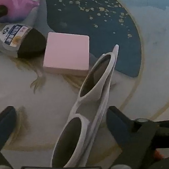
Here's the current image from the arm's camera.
width of the pink block at (67, 56) (centimeters) ... 4
true distance the purple plush toy at (14, 2) to the pink block at (67, 56) (centimeters) ... 7
